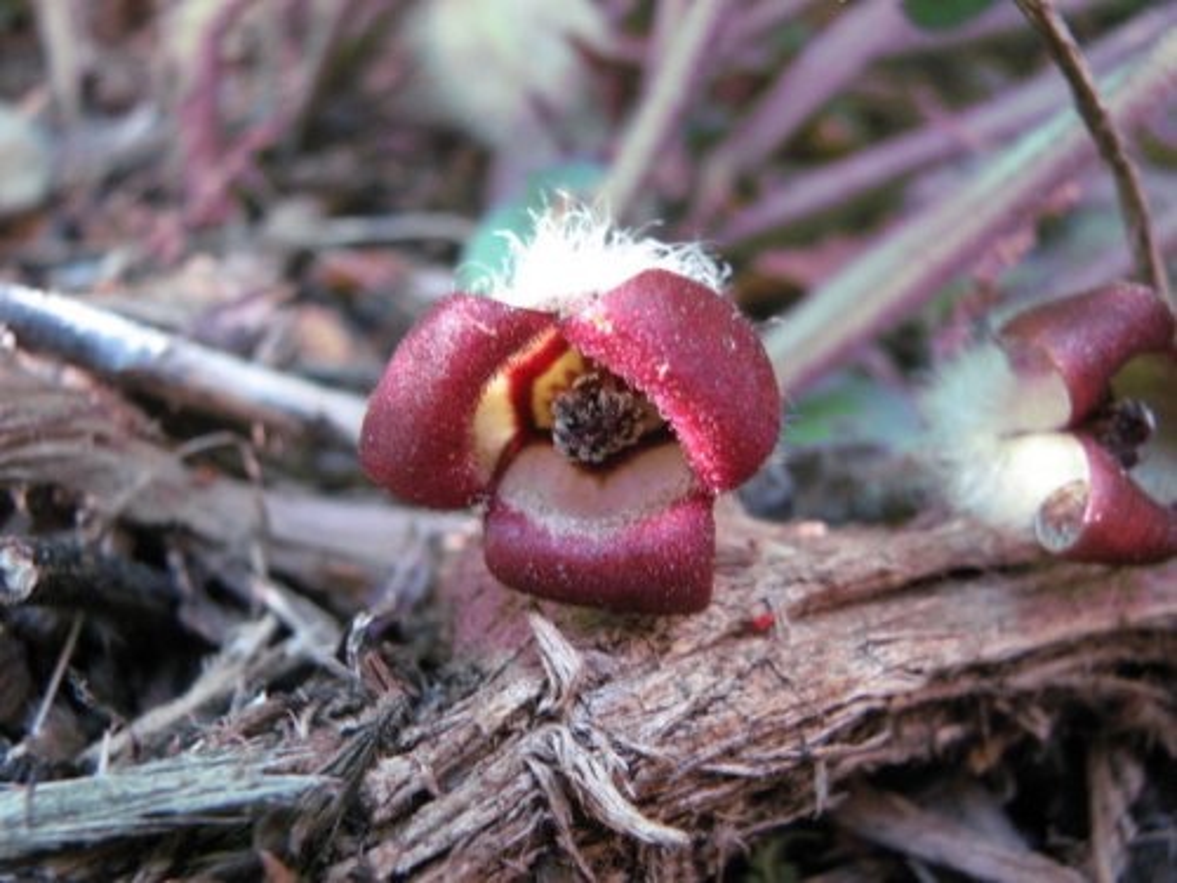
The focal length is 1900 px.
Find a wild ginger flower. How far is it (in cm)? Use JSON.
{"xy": [582, 415], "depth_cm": 9.6}
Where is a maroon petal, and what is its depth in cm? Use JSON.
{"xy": [603, 530], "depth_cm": 9.3}
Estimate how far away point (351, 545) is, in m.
0.117
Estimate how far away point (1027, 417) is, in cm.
10.7
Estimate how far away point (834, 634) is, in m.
0.102
